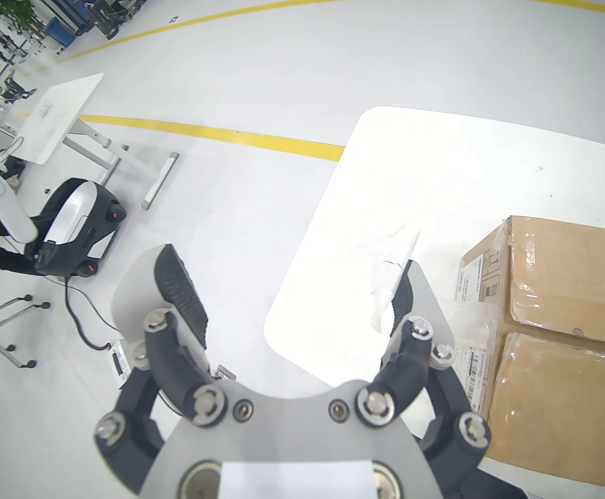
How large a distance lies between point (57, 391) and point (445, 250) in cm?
225.1

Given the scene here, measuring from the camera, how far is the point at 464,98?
1096 mm

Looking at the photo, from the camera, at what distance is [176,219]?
4.872 feet

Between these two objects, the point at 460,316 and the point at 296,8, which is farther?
the point at 296,8

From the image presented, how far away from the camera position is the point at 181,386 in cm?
6.5

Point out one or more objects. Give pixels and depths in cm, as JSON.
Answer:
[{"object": "floor", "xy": [142, 230], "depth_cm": 156.2}]

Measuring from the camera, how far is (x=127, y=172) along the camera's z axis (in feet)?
6.00

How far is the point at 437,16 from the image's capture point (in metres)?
1.30

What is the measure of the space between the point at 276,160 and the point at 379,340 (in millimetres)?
1231

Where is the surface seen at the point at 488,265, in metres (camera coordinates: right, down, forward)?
(0.236, 0.017, 0.265)

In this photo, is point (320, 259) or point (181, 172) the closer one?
point (320, 259)

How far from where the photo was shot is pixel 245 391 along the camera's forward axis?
0.204 feet

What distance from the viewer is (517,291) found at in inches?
7.91

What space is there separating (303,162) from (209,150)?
2.420ft

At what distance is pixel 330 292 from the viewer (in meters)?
0.43

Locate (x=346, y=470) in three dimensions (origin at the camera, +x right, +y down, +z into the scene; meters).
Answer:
(0.012, 0.049, 0.048)

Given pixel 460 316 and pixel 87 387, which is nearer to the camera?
pixel 460 316

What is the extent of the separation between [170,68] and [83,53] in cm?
300.2
